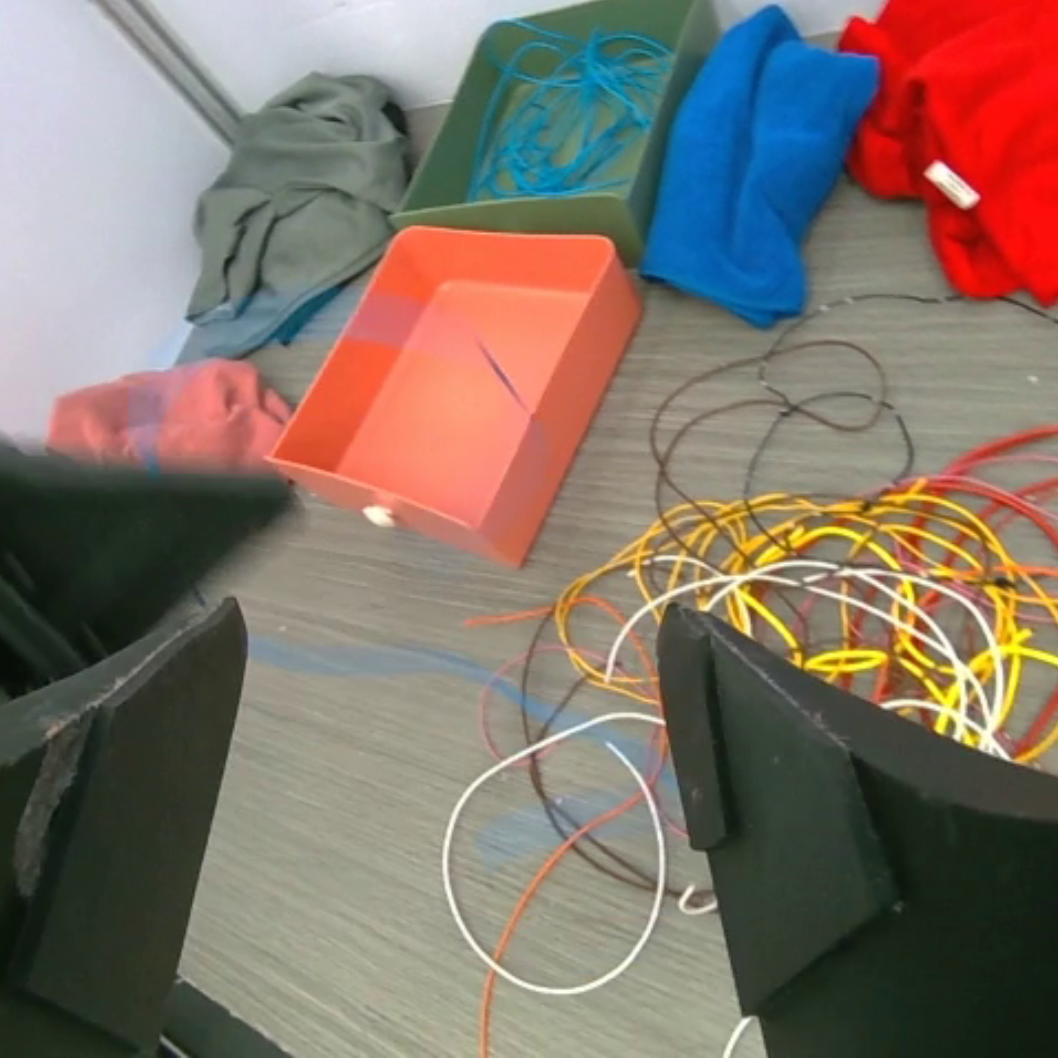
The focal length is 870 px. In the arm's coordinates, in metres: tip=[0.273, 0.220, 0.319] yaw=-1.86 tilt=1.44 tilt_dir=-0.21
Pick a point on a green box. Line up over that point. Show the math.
Green box: at (620, 222)
Going straight down, the gripper lands at: (808, 882)
Offset right in the image ~ -0.027 m
Offset up in the image ~ 0.372 m
Image right, in the arm's axes = (cos(yaw), sin(yaw)) = (cos(-1.86), sin(-1.86)) = (-0.285, -0.958)
Image up, in the arm's axes = (-sin(yaw), cos(yaw)) = (0.958, -0.285)
Move = offset right * image right + offset up * image up = -0.027 * (-0.285, -0.958) + 0.372 * (0.958, -0.285) = (0.364, -0.080) m
New position = tip + move = (0.273, 0.220) + (0.364, -0.080) = (0.637, 0.140) m
Length of the move = sqrt(0.364**2 + (-0.080)**2) = 0.373 m
Lined up to begin with (within 0.02 m)? 0.373 >= 0.02, so no
